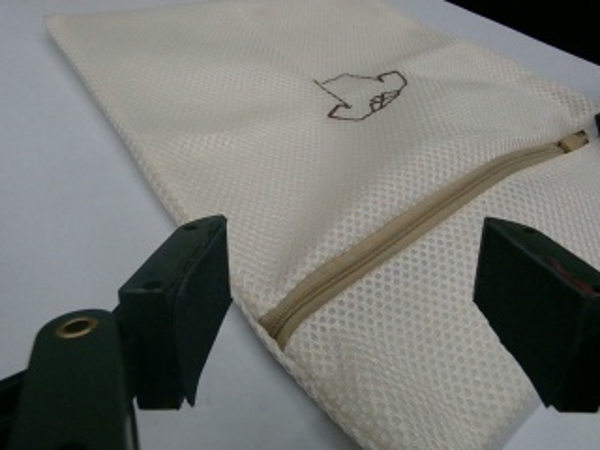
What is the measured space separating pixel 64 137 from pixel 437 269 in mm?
213

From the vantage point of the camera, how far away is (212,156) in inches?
8.93

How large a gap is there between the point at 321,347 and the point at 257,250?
53 millimetres

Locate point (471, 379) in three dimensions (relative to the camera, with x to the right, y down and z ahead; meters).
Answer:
(0.067, 0.061, 0.156)

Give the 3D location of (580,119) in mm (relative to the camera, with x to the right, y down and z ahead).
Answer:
(204, -77, 286)

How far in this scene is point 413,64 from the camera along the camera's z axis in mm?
334

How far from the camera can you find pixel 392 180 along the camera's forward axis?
0.207 m

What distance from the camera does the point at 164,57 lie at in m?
0.295

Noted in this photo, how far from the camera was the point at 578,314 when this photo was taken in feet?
0.212

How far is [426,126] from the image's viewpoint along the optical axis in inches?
9.70

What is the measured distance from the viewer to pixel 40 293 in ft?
0.547

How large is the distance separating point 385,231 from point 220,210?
80mm

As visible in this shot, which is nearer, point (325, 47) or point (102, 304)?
point (102, 304)

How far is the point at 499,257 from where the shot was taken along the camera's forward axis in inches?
3.48

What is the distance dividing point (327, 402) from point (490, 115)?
0.216 metres

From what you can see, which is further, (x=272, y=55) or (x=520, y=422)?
(x=272, y=55)

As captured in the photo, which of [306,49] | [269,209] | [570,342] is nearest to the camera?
[570,342]

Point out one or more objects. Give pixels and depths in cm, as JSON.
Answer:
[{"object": "beige zip", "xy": [404, 229], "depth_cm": 19.6}]
